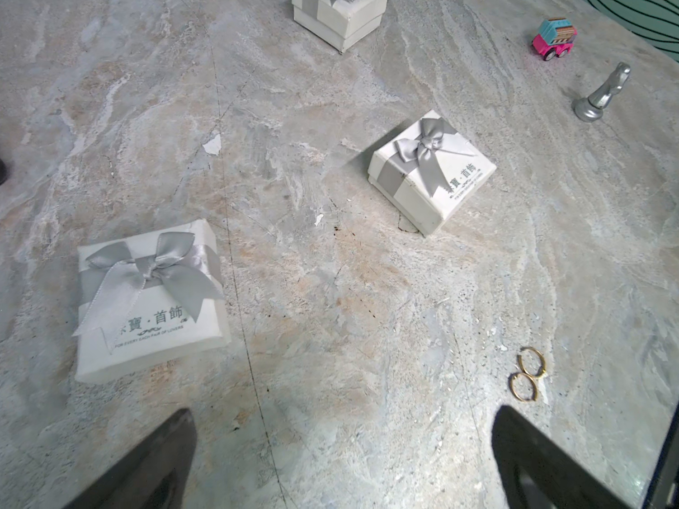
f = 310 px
Straight-line distance, gripper fingertips to the bow @ (x=122, y=274)? Don't use digits.
Fifteen centimetres

Teleop check — nudging the hand 10 centimetres forward, would it still be short of the box @ (x=426, y=168)?
Yes

aligned with the box @ (x=426, y=168) within 4 centimetres?
No

